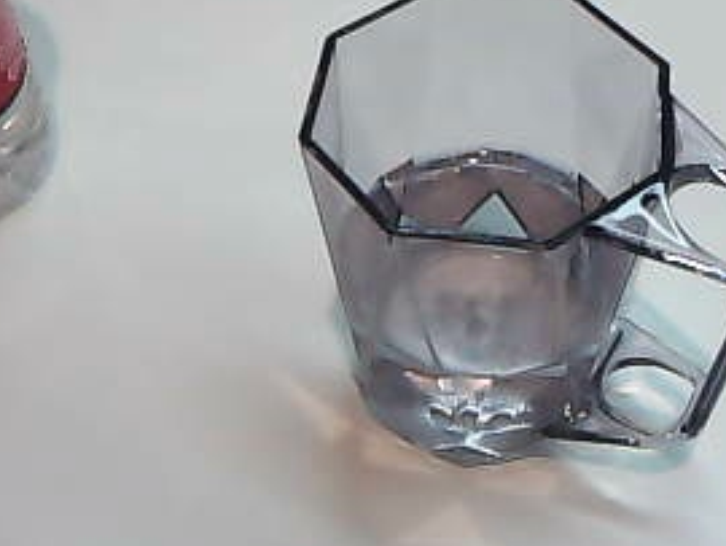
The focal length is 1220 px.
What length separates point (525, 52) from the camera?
11.17 inches

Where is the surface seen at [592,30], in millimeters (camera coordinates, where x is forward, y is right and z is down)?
(269, 52, -54)

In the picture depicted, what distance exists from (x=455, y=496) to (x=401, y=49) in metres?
0.113

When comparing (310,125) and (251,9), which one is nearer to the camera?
(310,125)

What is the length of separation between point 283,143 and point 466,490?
0.130 metres

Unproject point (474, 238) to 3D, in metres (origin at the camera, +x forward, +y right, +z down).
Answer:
(0.239, 0.022, -0.007)

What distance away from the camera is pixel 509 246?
0.783 ft

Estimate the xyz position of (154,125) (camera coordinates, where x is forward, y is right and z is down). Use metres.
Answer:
(0.393, -0.067, -0.047)

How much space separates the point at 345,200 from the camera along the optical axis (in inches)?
9.67

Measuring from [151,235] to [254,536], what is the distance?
10.1 cm

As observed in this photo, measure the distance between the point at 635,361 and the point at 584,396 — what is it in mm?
22

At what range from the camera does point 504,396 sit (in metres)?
0.295

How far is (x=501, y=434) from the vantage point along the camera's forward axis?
1.011ft

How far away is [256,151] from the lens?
0.385m

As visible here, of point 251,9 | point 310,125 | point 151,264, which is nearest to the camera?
point 310,125

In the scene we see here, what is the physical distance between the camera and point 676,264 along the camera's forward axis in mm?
251

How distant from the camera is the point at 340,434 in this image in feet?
1.063

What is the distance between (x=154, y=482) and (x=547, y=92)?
13.9 cm

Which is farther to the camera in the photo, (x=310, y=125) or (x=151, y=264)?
(x=151, y=264)

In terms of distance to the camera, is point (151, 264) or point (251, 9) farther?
point (251, 9)

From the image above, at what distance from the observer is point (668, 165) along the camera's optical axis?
0.241 m

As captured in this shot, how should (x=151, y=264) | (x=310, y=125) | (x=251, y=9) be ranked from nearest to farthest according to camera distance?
1. (x=310, y=125)
2. (x=151, y=264)
3. (x=251, y=9)

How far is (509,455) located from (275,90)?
0.497 feet
